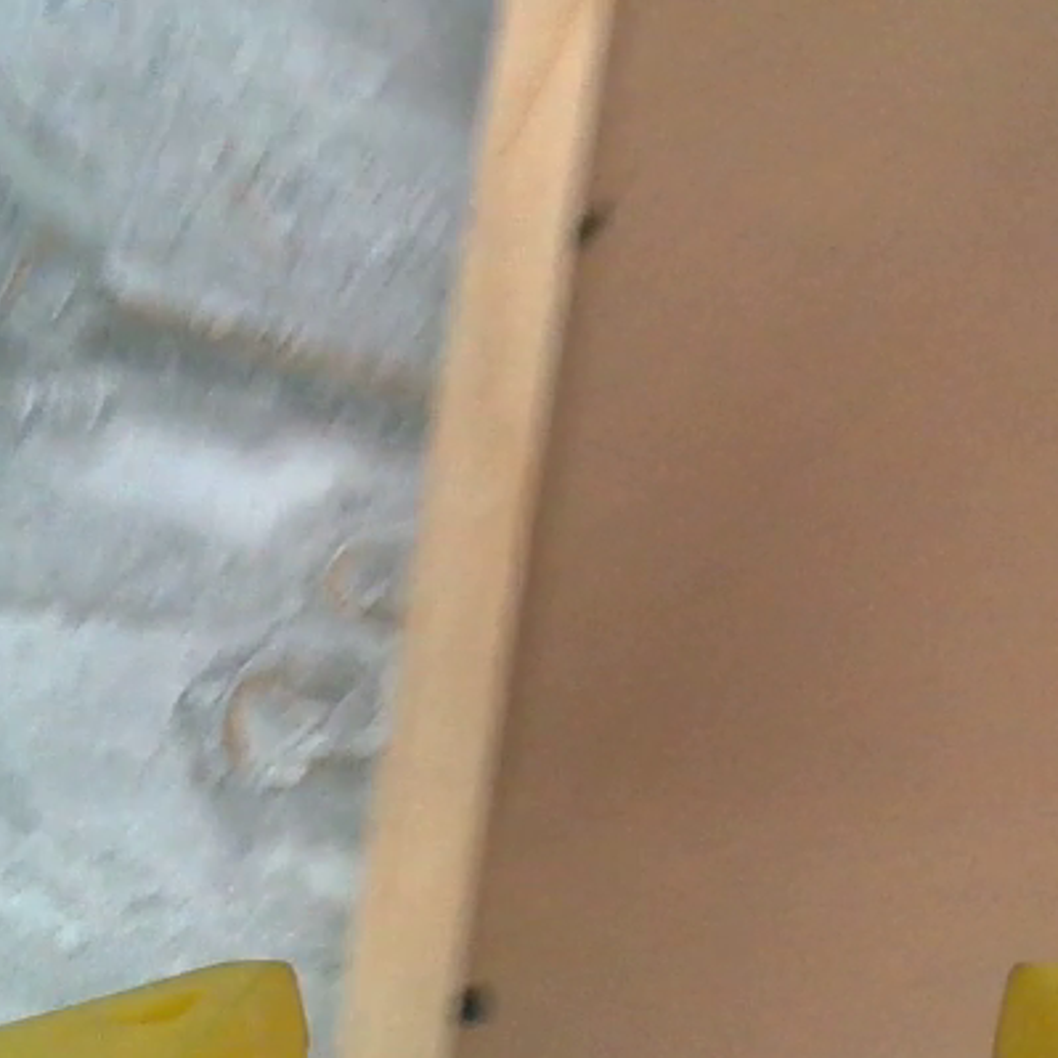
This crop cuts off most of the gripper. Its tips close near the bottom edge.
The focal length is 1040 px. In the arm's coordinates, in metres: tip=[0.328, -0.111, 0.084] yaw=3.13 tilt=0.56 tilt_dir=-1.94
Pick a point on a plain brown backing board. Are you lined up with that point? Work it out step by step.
Plain brown backing board: pixel (993, 457)
Going straight down, the gripper lands at: (555, 890)
Error right in the image ≈ 0.075 m
Error up in the image ≈ 0.072 m
Image right, in the arm's axes = (cos(yaw), sin(yaw)) = (cos(3.13), sin(3.13)) = (-1.000, 0.012)
Image up, in the arm's axes = (-sin(yaw), cos(yaw)) = (-0.012, -1.000)
Move = error right × image right + error up × image up = 0.075 × (-1.000, 0.012) + 0.072 × (-0.012, -1.000) = (-0.076, -0.071) m
Goal = tip + move = (0.328, -0.111) + (-0.076, -0.071) = (0.252, -0.182) m
Length of the move = √((-0.076)² + (-0.071)²) = 0.104 m
Lined up (within 0.02 m)? 0.104 ≥ 0.02, so no
